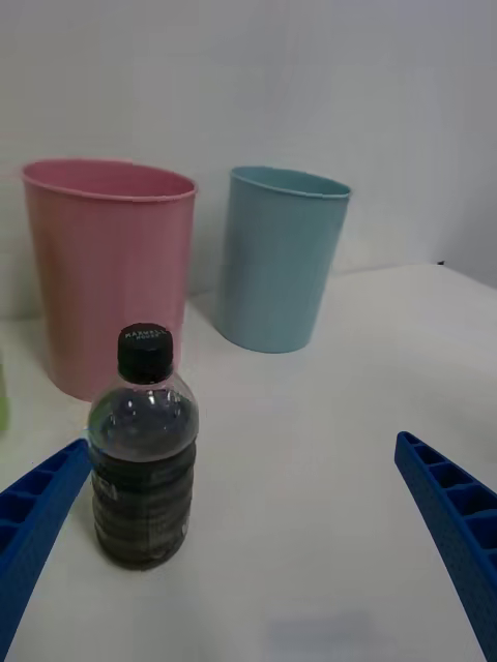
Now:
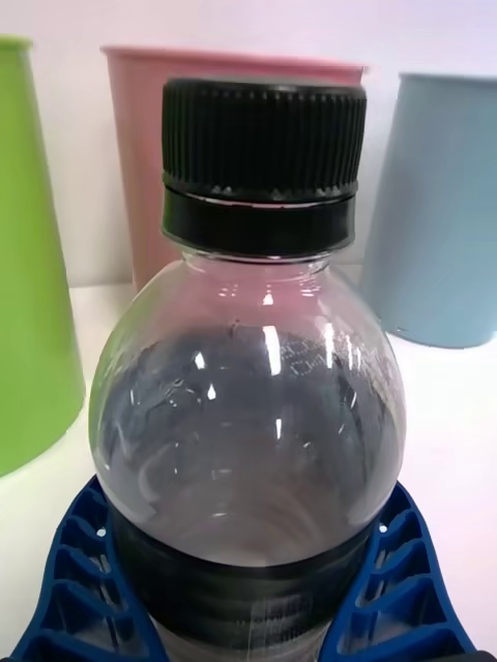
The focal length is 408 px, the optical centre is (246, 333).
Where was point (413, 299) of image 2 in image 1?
[250, 321]
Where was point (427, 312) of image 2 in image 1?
[260, 330]
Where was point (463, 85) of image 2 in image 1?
[263, 190]
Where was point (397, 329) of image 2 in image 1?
[242, 342]
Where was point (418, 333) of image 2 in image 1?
[256, 344]
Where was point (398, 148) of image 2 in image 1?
[231, 220]
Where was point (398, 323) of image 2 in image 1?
[242, 338]
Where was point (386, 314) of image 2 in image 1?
[235, 332]
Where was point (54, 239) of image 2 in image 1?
out of view
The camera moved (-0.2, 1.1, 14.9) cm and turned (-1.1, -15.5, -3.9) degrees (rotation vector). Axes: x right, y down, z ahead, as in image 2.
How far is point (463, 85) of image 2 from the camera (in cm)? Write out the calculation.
In image 1: (263, 190)
Lens distortion: small
Without the rotation = (263, 190) rotated by (1.1, 15.5, 3.9) degrees = (389, 179)
Parallax in y = 179 − 85 = 94 px
Pixels from centre = 179 − 333 = -154 px
Depth = (focal length × move down − pixels from centre × move ahead) / parallax = (408 × 1.1 − (-154) × 14.9) / 94 = (448.8 − (-2294.6)) / 94 = 2743.4 / 94 = 29.2 cm
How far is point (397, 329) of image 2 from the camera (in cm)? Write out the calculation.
In image 1: (242, 342)
Lens distortion: small
Without the rotation = (242, 342) rotated by (1.1, 15.5, 3.9) degrees = (354, 338)
Parallax in x = 354 − 397 = -43 px
Pixels from centre = 354 − 246 = 108 px
Depth = (focal length × move right − pixels from centre × move ahead) / parallax = (408 × (-0.2) − 108 × 14.9) / (-43) = (-81.6 − 1609.2) / (-43) = -1690.8 / (-43) = 39.3 cm
